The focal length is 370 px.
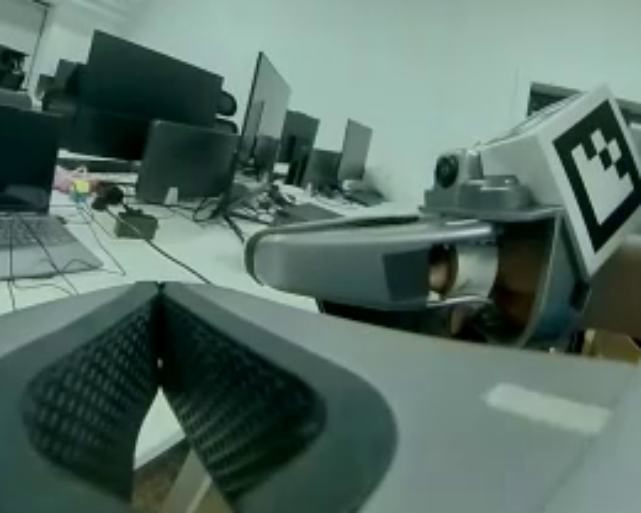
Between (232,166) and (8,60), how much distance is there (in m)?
2.524

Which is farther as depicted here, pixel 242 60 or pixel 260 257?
pixel 242 60

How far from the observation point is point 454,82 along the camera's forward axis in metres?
2.598

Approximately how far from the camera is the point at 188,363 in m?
0.101

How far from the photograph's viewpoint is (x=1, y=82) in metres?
1.779

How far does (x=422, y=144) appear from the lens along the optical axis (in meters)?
2.742

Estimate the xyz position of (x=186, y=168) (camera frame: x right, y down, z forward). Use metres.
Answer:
(-0.389, -0.249, 1.056)

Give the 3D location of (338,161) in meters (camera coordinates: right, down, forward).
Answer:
(0.122, -0.531, 2.209)

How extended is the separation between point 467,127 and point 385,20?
98.0 centimetres

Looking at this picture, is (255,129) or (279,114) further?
(279,114)

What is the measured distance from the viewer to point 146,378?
0.104 meters

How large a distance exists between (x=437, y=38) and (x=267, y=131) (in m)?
2.229

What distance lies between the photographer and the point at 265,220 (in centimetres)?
124.5

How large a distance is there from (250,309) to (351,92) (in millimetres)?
2963

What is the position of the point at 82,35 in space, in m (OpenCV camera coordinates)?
(-2.367, -2.219, 2.829)

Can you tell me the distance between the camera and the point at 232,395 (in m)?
0.088

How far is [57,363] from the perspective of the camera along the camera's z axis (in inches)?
2.43

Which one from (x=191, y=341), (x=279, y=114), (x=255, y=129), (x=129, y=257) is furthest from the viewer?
(x=279, y=114)

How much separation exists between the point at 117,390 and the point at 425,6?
3.159 m

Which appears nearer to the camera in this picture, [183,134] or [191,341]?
[191,341]

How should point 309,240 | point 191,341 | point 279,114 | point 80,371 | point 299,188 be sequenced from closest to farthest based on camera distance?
point 80,371, point 191,341, point 309,240, point 279,114, point 299,188

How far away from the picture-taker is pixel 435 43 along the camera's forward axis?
8.425 ft

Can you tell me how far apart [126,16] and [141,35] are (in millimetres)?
415
